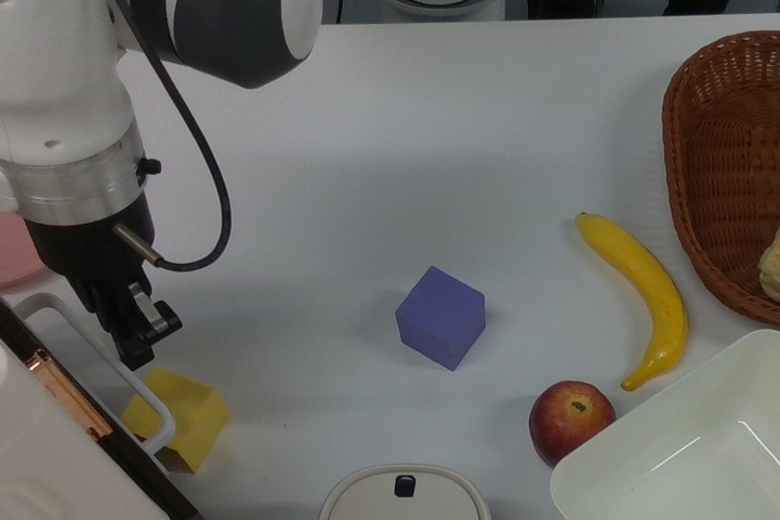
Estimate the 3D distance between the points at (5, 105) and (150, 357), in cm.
26.4
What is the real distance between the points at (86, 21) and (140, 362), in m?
0.297
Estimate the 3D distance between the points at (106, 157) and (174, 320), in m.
0.137
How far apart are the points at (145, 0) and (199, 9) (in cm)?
3.3
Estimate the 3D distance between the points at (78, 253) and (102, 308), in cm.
7.3
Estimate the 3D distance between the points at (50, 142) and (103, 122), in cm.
3.0
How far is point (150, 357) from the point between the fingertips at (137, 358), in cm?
1.8
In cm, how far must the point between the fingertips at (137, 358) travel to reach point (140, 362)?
2.0
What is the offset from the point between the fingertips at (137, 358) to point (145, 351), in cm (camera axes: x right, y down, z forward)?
1.3, -0.4, -1.9
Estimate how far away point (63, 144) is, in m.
0.531
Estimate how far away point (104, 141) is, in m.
0.546
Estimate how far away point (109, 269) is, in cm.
61.9
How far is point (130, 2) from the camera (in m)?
0.536
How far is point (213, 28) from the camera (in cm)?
53.2
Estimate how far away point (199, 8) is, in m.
0.527
